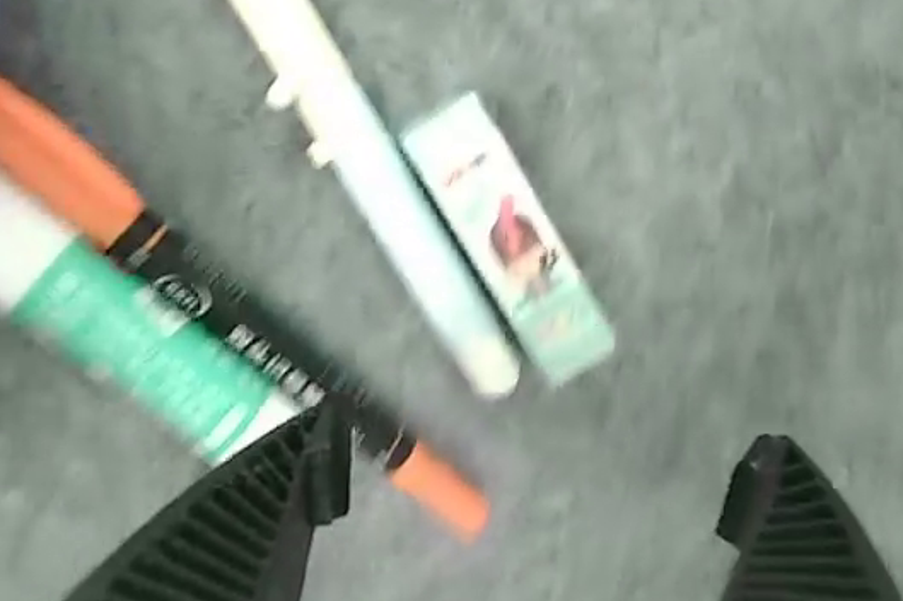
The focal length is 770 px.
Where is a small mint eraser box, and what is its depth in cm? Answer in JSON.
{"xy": [461, 159], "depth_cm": 14.7}
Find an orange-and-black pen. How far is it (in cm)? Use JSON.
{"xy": [23, 135], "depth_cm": 13.8}
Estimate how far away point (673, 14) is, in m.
0.16
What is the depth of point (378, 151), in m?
0.15
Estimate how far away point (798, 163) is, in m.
0.17
